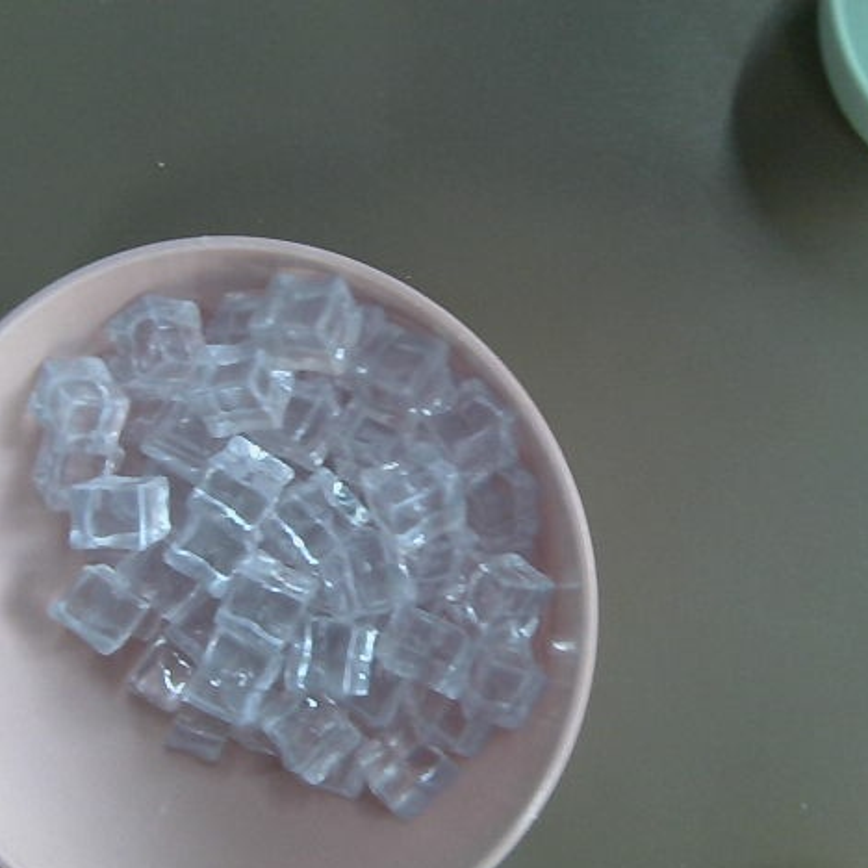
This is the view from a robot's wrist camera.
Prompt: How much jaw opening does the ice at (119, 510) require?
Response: 29 millimeters

